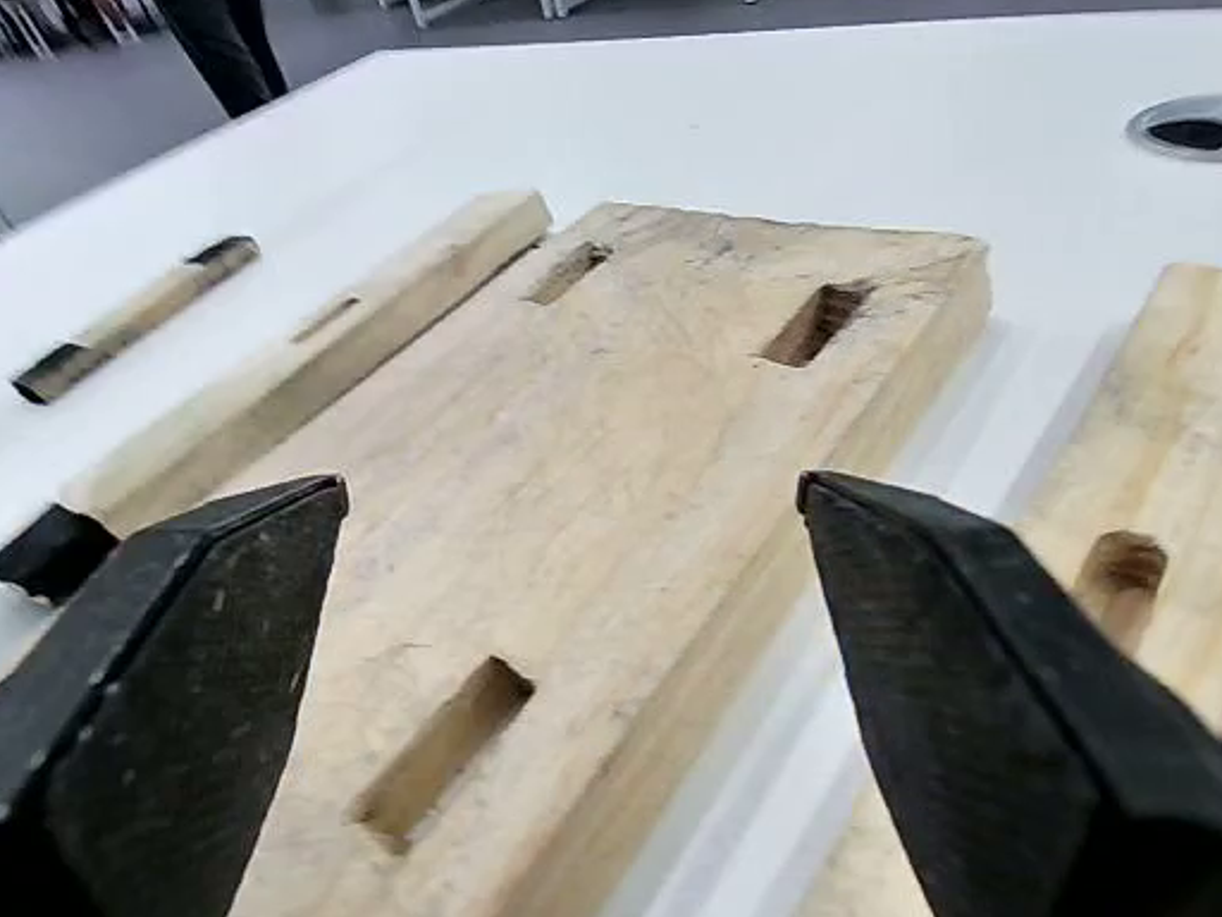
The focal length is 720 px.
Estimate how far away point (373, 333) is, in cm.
27.2
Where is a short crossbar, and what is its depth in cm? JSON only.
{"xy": [132, 309], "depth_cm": 35.4}
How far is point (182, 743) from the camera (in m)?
0.064
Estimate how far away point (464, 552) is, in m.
0.164
